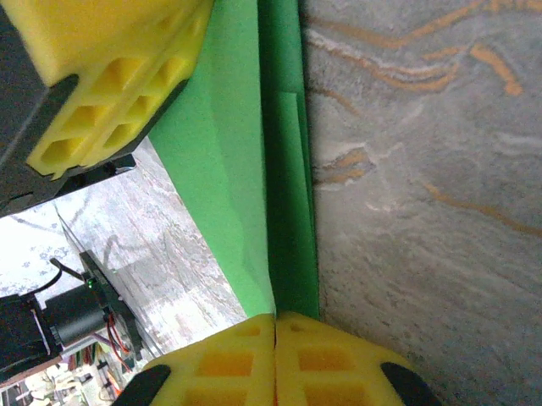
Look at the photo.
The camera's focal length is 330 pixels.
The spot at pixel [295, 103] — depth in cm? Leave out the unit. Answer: 6.8
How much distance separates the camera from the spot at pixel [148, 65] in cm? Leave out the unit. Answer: 7.1
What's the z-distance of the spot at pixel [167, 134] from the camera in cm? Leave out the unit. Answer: 11.6
